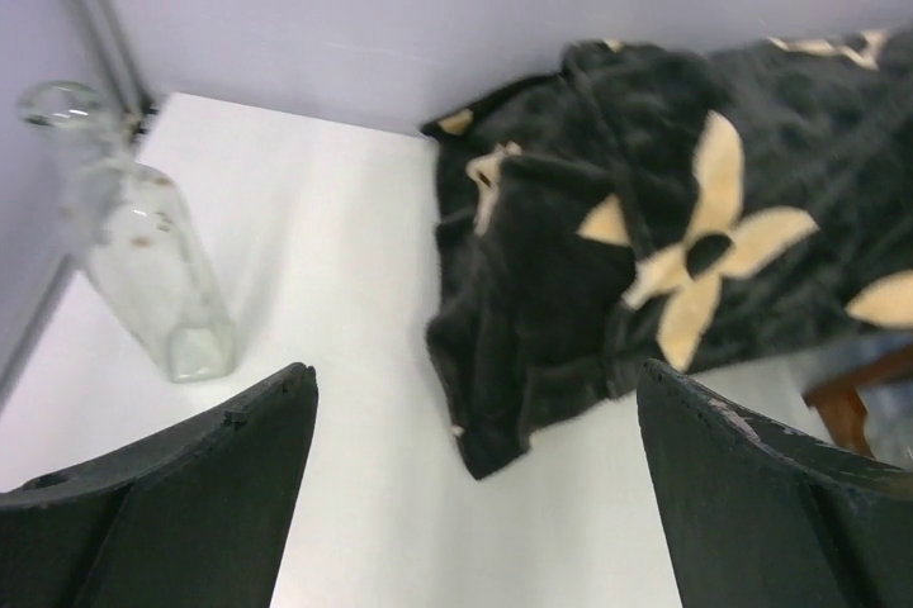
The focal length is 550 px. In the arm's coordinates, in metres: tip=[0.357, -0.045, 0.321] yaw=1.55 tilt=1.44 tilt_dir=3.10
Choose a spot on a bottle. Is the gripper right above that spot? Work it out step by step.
Bottle: at (132, 241)
Spot straight below the gripper: (404, 548)
Error right in the image ≈ -0.161 m
Error up in the image ≈ 0.118 m
Image right, in the arm's axes = (cos(yaw), sin(yaw)) = (cos(1.55), sin(1.55)) = (0.021, 1.000)
Image up, in the arm's axes = (-sin(yaw), cos(yaw)) = (-1.000, 0.021)
Move = error right · image right + error up · image up = -0.161 · (0.021, 1.000) + 0.118 · (-1.000, 0.021) = (-0.121, -0.159) m
Goal = tip + move = (0.357, -0.045) + (-0.121, -0.159) = (0.236, -0.204) m
Distance to move = √((-0.121)² + (-0.159)²) = 0.200 m
Lined up (within 0.02 m)? 0.200 ≥ 0.02, so no
